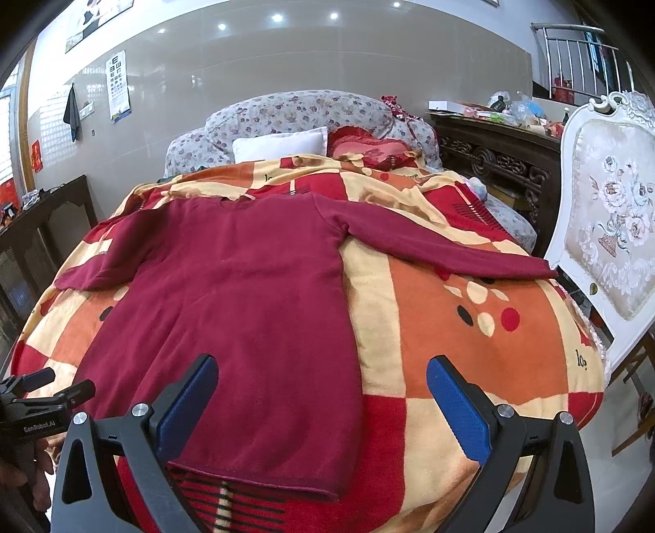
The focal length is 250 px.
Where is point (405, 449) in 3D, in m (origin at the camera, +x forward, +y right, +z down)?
(0.155, 0.063, 0.128)

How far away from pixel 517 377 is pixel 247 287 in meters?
0.343

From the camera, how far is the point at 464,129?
950 millimetres

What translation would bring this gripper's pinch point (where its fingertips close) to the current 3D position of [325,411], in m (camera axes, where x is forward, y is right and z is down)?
(0.050, 0.001, 0.064)

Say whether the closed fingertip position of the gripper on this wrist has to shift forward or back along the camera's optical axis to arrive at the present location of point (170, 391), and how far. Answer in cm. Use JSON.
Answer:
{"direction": "back", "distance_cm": 5.3}

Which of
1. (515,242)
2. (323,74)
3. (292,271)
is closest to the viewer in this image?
(292,271)

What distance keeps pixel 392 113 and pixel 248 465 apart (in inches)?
51.79

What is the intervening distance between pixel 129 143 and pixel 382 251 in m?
1.713

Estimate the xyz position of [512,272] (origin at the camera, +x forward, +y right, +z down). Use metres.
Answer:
(0.301, 0.287, -0.015)

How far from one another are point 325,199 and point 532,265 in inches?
14.94

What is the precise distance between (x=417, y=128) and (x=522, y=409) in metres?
1.211

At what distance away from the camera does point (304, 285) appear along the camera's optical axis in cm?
30.4

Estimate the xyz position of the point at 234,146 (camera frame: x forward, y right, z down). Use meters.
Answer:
(0.938, -0.386, -0.595)

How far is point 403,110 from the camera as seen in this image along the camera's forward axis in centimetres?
99.5

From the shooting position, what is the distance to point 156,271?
1.164ft

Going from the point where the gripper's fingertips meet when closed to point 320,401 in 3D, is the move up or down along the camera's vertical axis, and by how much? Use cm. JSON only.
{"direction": "down", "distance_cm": 5.9}

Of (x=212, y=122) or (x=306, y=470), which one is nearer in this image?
(x=306, y=470)

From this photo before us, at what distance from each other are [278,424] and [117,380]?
0.633 ft

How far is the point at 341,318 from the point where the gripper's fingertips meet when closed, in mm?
133

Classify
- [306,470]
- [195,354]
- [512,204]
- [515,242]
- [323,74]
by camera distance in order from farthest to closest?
[323,74] > [512,204] > [515,242] > [195,354] > [306,470]

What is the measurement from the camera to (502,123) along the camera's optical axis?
69.9cm

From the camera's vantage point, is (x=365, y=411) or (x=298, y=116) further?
(x=298, y=116)

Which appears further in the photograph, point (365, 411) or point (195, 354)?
point (195, 354)

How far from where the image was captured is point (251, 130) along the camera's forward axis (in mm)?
934

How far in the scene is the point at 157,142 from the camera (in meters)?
1.103

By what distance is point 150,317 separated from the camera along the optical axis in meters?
0.275

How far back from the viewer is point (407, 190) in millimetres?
604
